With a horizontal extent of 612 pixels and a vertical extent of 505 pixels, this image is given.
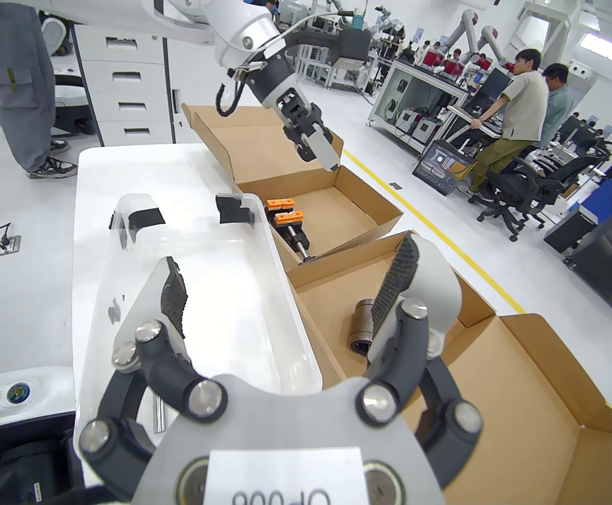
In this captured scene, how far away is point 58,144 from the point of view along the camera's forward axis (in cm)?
152.0

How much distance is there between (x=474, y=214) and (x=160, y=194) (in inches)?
117.37

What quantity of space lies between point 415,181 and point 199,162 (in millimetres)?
2621

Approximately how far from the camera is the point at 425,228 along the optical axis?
2.04 m

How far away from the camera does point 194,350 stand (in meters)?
0.29

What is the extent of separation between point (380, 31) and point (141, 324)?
6.28 metres

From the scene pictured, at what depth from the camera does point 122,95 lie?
100.4cm

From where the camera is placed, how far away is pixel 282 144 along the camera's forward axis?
592mm

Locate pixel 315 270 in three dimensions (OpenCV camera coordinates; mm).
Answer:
(29, 45, 380)

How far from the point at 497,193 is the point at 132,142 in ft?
10.65

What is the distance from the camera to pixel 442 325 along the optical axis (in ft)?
0.27

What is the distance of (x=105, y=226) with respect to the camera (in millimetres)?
392

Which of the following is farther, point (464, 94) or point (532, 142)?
point (464, 94)

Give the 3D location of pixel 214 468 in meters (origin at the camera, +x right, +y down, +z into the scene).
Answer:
(-0.018, 0.051, 0.049)

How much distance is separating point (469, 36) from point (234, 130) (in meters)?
3.75

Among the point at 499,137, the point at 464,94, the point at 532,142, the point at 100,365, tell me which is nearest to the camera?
the point at 100,365

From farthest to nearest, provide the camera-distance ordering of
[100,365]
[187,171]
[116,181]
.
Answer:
[187,171] → [116,181] → [100,365]

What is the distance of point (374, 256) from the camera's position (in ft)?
1.57

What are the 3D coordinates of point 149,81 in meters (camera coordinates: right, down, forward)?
(-0.677, -0.743, 1.018)

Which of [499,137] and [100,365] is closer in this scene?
[100,365]

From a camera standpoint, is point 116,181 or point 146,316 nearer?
point 146,316

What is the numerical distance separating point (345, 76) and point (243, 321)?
5.52 meters

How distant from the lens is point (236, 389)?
61mm
